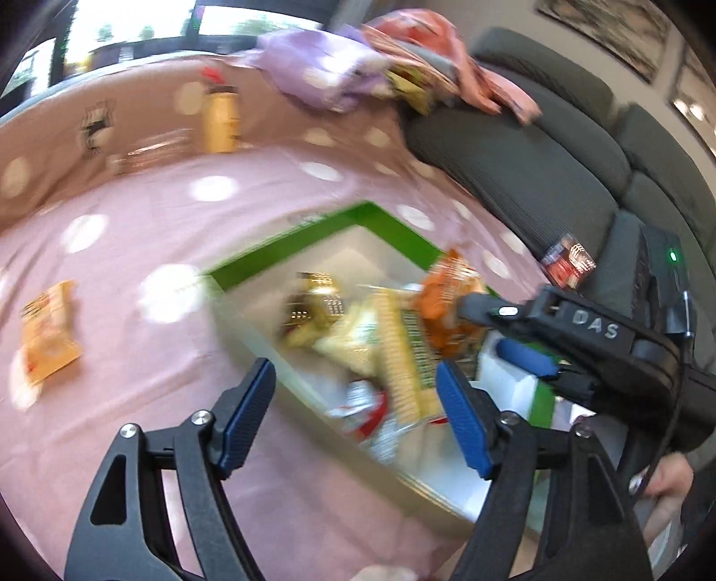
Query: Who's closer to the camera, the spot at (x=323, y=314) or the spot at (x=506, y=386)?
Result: spot at (x=323, y=314)
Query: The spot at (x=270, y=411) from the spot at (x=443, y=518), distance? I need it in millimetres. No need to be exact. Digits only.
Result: 139
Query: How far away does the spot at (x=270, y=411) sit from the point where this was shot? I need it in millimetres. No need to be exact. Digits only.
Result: 178
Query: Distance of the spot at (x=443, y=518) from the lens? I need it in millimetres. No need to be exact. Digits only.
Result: 118
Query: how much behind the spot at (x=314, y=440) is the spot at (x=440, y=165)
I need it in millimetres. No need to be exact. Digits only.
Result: 500
